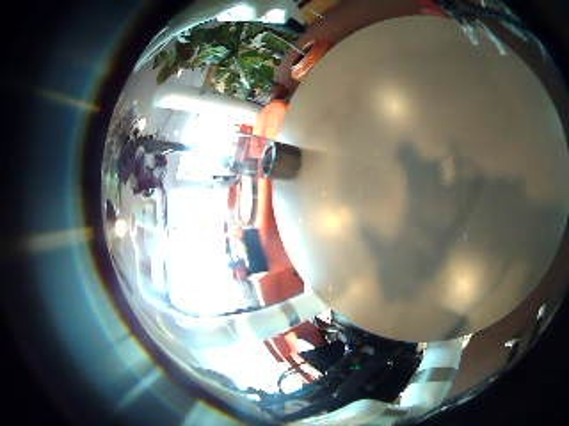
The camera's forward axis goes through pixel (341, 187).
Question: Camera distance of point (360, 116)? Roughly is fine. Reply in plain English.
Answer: Relative to the camera, point (360, 116) sits at a depth of 27 cm.

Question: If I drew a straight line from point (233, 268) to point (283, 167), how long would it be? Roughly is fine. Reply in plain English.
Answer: A straight line from point (233, 268) to point (283, 167) would be 414 cm long.

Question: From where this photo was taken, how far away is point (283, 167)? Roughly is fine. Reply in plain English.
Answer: From the lens, point (283, 167) is about 36 cm away.

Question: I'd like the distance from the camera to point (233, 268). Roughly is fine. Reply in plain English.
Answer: The distance from the camera to point (233, 268) comes out to 255 cm.

